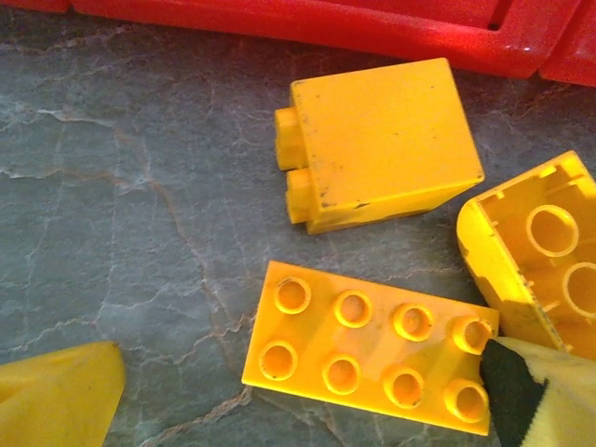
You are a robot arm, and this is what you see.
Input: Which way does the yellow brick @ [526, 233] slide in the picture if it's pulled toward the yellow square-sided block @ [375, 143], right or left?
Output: left
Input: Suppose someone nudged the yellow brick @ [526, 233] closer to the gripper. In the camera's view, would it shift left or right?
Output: left
